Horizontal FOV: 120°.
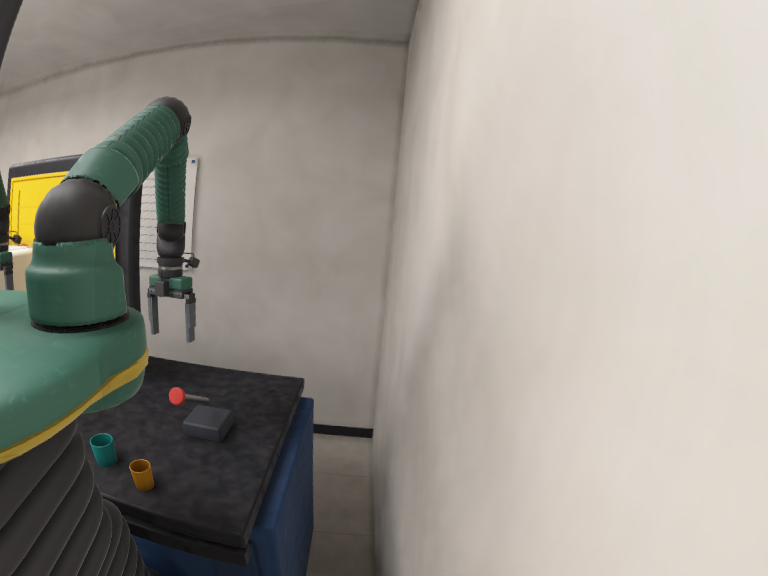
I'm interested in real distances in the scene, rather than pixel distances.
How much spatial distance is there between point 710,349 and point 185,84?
2.801 metres

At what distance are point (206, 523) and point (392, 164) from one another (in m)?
2.048

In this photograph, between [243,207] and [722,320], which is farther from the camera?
[243,207]

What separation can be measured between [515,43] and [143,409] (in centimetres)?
131.6

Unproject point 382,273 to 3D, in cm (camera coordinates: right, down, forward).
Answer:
(-0.9, -9.0, 228.1)

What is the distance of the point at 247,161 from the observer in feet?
6.973

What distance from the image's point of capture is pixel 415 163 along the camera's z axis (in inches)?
47.92

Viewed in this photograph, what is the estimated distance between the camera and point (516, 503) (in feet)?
0.824

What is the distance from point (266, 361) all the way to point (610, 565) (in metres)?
2.431

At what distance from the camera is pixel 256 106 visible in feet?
6.770

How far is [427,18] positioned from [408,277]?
974mm

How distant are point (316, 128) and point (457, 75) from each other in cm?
171.2

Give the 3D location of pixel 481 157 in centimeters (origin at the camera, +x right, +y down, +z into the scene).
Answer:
(12.7, -16.9, 44.6)

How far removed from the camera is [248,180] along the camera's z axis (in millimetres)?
2147

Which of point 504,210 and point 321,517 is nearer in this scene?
point 504,210

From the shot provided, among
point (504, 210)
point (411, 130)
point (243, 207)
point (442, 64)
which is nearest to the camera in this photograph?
point (504, 210)

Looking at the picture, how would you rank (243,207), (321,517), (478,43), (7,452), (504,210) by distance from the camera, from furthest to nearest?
1. (243,207)
2. (321,517)
3. (478,43)
4. (504,210)
5. (7,452)

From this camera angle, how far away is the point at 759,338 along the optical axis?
0.259 feet

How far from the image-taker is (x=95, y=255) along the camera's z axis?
0.981 ft

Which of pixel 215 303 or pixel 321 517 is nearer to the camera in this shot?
pixel 321 517

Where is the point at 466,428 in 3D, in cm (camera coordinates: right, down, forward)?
(10.0, 17.0, 41.6)

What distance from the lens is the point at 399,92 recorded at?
2086 millimetres

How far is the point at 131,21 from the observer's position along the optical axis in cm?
146.1
